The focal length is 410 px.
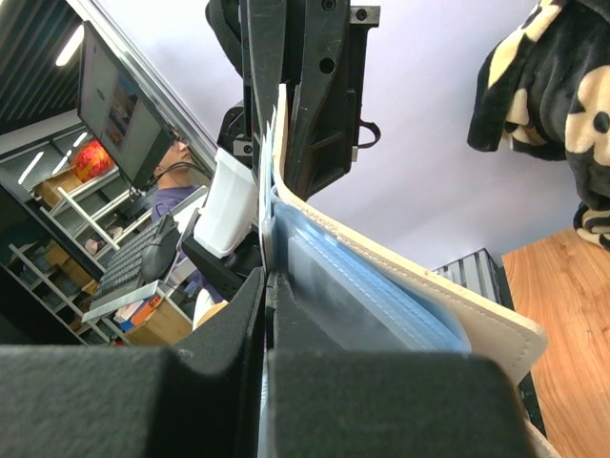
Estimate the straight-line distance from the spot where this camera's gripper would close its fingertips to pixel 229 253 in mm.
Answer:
379

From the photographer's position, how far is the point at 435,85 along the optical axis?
0.62m

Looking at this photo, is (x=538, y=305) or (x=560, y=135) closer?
(x=560, y=135)

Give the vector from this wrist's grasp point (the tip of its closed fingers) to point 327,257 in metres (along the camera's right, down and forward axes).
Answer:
(0.020, -0.010, -0.021)

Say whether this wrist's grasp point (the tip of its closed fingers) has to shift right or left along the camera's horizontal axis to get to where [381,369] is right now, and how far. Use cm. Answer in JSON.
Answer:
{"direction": "right", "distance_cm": 1.9}

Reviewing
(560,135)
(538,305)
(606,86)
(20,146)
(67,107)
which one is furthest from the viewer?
(67,107)

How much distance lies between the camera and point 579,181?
513 millimetres

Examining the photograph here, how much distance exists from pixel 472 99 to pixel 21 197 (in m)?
4.57

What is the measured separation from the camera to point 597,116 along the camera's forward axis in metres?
0.45

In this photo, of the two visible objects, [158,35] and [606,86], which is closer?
[606,86]

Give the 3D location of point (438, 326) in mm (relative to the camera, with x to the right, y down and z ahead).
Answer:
(36, 27, 114)

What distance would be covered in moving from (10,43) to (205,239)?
3.60 m

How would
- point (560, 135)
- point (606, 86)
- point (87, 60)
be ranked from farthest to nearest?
point (87, 60), point (560, 135), point (606, 86)

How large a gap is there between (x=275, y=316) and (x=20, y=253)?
16.138 feet

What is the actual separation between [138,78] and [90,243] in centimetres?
395.7

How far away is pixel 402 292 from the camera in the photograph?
0.12 m

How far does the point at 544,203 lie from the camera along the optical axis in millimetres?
668

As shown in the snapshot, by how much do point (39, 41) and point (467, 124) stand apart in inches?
151.55

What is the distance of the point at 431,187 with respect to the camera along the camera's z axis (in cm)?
70.3

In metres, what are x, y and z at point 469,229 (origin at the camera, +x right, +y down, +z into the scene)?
(0.285, 0.001, 0.725)

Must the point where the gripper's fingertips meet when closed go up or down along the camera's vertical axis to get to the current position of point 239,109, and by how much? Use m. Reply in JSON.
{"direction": "up", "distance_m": 0.123}

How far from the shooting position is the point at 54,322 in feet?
13.51

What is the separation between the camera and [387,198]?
2.407 ft

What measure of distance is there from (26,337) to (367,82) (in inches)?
162.09

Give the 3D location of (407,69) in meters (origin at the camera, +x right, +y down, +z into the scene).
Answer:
(0.152, -0.238, 0.616)

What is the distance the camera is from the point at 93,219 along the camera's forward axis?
4055 mm

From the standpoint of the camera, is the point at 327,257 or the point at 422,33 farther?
the point at 422,33
